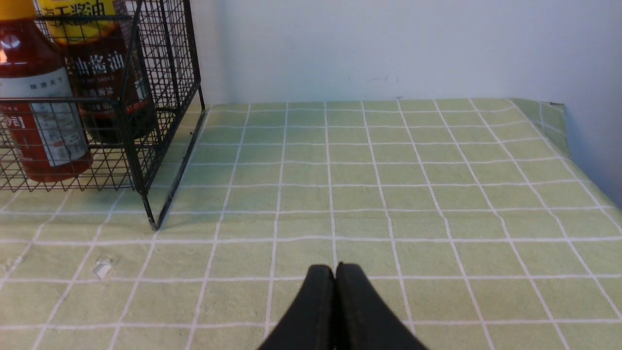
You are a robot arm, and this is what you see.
Query: Distance of the rack at <160, 122> from camera < 30 centimeters? Yes or no?
Result: no
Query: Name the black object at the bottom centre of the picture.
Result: a robot gripper
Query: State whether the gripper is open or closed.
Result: closed
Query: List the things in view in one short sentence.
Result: A black wire rack holding two sauce bottles stands on a tiled surface by a pale wall, with a black gripper in front.
